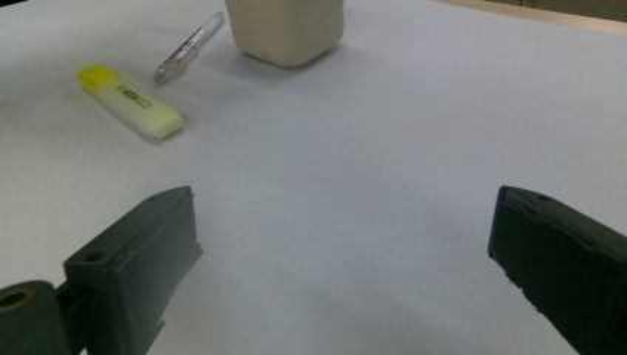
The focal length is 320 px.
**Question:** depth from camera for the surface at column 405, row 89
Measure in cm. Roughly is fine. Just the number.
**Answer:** 24

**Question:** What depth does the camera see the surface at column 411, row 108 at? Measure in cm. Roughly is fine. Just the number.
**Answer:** 22

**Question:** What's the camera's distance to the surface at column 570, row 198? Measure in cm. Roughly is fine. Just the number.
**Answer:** 17

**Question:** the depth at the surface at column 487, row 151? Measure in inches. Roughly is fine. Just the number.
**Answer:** 8

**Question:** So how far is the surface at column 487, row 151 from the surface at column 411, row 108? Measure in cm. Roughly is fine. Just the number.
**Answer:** 6

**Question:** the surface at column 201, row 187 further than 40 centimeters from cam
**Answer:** No

